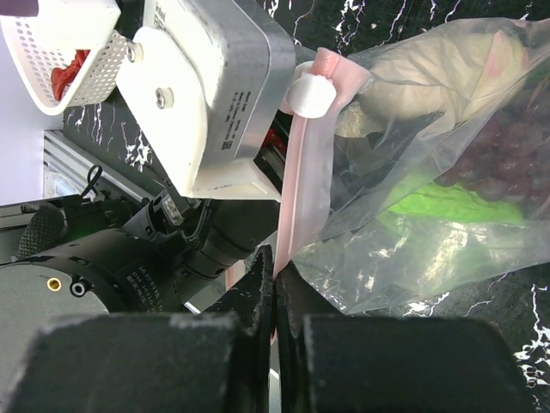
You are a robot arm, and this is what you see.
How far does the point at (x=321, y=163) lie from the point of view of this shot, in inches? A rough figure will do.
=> ~5 in.
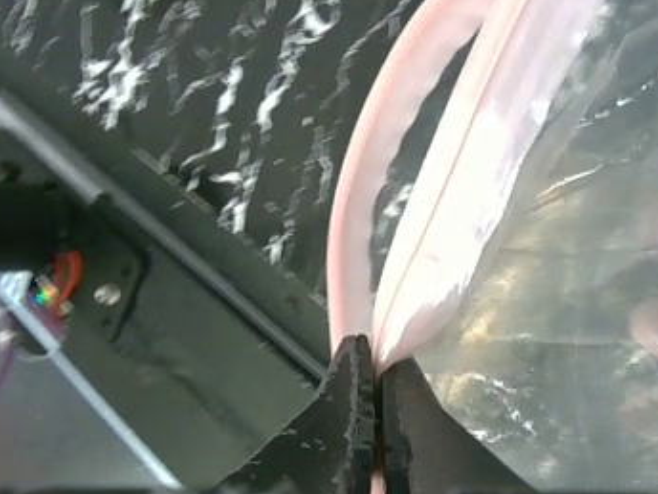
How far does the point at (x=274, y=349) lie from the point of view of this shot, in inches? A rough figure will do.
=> ~17 in.
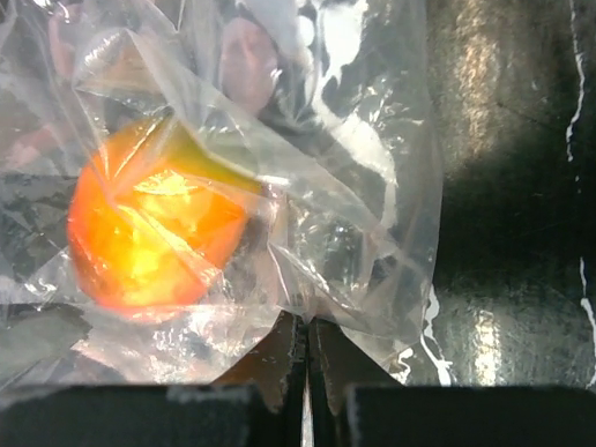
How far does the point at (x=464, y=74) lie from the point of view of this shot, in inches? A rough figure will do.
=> ~4 in.
